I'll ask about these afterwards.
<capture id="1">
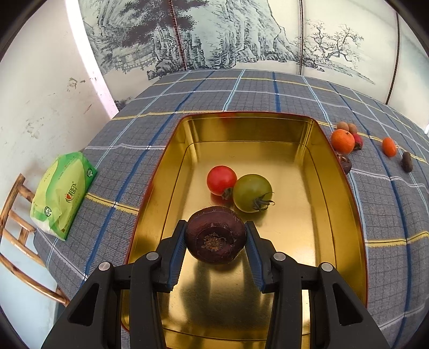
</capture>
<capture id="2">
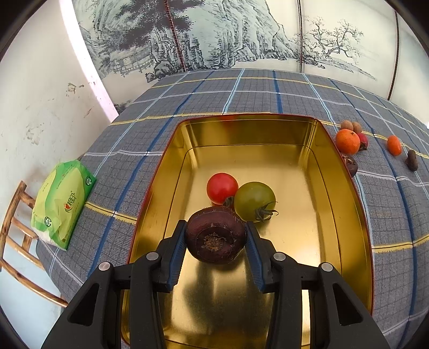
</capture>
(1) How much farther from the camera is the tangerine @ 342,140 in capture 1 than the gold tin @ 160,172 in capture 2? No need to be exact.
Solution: 3 cm
